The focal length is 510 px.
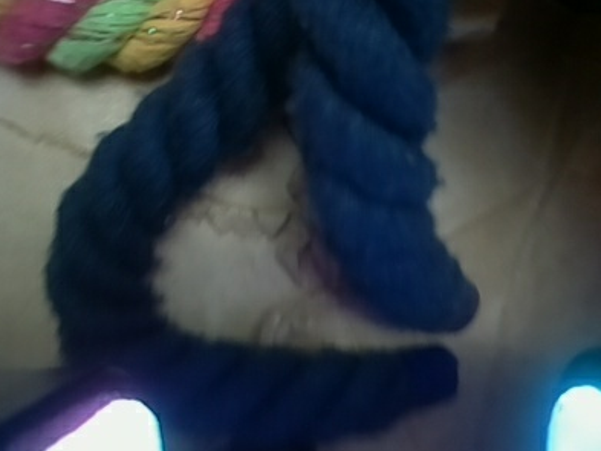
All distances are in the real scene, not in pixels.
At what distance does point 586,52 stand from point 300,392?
9.1 centimetres

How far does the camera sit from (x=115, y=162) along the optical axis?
0.268ft

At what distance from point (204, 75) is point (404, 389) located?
66 mm

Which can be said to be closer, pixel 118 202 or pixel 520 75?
pixel 118 202

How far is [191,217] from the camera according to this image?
0.327ft

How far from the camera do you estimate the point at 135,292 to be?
89mm

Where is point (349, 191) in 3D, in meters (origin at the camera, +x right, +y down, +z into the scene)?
(0.006, -0.004, 0.061)

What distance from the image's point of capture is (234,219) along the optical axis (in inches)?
3.96

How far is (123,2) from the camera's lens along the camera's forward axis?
8.5 cm

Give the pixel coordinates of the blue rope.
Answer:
[328, 110]

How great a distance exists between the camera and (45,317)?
9.6cm

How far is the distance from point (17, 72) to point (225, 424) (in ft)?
0.24

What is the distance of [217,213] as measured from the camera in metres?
0.10

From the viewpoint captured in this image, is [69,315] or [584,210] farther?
[584,210]

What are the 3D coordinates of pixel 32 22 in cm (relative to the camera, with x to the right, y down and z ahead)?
(-4.4, -3.3, 8.2)

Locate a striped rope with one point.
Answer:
(68,11)

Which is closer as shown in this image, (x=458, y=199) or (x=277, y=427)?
(x=277, y=427)

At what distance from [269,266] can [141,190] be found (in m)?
0.03

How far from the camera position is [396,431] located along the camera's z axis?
10.4 cm
